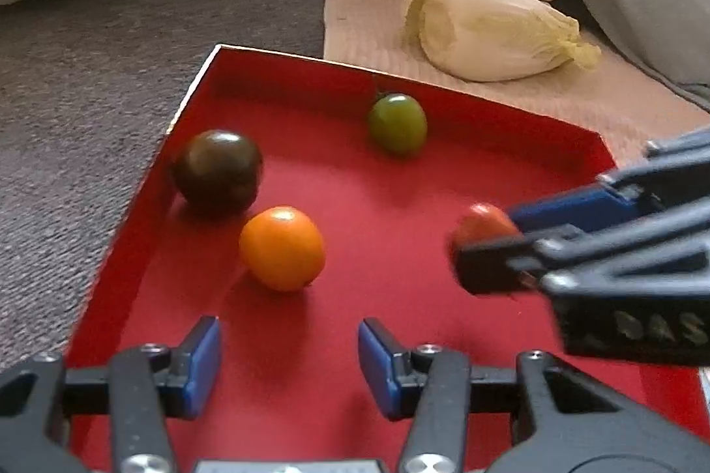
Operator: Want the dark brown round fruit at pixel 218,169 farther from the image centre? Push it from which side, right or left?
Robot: right
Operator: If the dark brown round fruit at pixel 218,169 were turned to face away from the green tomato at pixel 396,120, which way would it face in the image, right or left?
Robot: left
